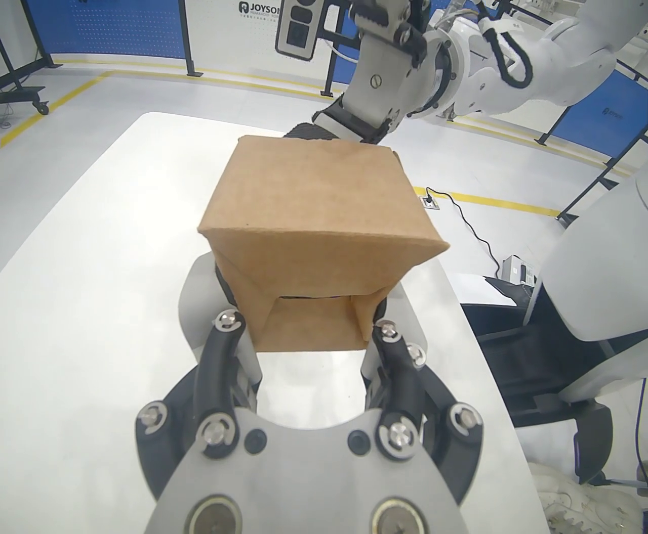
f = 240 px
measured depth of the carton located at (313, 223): 0.07 metres
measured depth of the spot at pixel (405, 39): 0.14 metres
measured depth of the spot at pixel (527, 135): 2.85 metres
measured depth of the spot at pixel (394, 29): 0.14 metres
